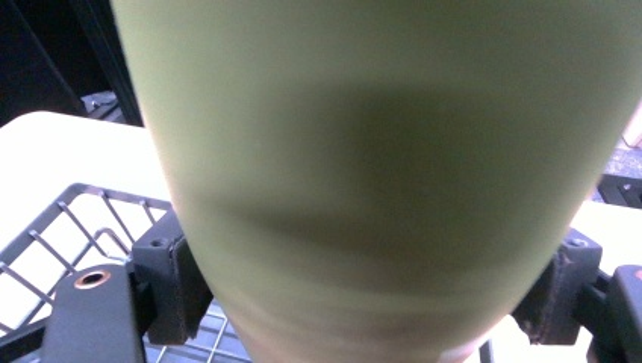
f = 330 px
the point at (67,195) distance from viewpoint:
18.8cm
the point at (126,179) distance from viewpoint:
36.4cm
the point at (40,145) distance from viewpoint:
38.8cm
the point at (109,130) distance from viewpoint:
41.8cm
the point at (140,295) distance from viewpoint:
6.6cm
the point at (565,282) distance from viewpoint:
6.8cm
